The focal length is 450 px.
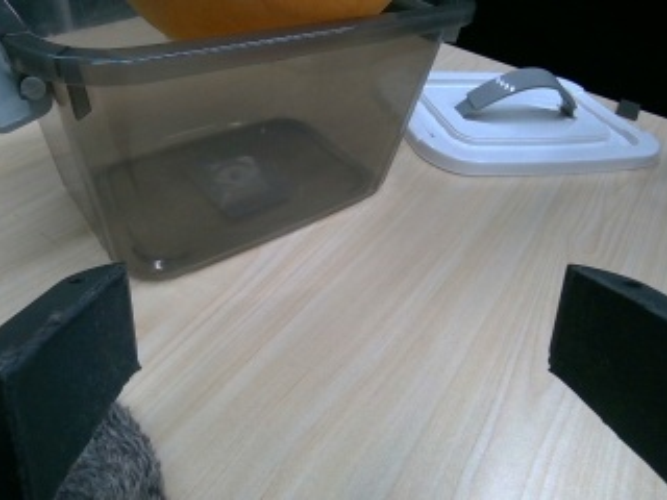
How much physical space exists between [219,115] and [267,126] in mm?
28

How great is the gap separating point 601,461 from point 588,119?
0.34 metres

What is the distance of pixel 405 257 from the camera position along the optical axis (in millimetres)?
285

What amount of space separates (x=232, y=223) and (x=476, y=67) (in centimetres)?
41.7

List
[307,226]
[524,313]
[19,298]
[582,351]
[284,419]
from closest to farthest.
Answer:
[582,351]
[284,419]
[19,298]
[524,313]
[307,226]

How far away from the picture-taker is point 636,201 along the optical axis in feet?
1.22

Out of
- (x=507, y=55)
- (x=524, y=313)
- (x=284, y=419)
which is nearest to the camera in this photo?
(x=284, y=419)

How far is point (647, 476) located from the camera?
20.7 centimetres

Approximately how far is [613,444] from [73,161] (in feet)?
0.91

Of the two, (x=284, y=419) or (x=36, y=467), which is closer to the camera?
(x=36, y=467)

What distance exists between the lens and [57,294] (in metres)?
0.07

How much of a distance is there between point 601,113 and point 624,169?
0.09m

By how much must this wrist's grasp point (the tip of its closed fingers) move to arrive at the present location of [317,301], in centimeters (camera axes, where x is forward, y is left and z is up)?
(13.5, 1.1, -2.1)

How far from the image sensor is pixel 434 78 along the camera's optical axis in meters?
0.46

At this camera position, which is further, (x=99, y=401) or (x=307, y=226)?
(x=307, y=226)

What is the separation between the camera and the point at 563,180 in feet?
1.25

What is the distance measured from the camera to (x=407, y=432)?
0.20 m

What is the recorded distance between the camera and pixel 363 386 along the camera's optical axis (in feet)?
0.71

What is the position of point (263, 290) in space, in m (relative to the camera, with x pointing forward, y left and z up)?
(0.248, 0.039, -0.022)

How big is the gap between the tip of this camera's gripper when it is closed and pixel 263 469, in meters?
0.11

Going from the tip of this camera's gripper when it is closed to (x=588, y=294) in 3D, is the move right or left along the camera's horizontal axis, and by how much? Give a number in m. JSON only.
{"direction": "right", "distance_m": 0.043}

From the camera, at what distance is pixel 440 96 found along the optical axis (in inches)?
17.11

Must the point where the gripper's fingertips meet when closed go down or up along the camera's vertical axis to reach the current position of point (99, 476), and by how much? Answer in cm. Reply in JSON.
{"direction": "down", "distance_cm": 7.0}

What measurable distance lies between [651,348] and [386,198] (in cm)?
26.2

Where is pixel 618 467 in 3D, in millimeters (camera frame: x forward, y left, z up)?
(207, -125, -96)

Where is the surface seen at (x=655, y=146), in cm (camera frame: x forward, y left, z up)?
(42.3, -28.7, 9.2)

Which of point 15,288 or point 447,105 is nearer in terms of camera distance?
point 15,288
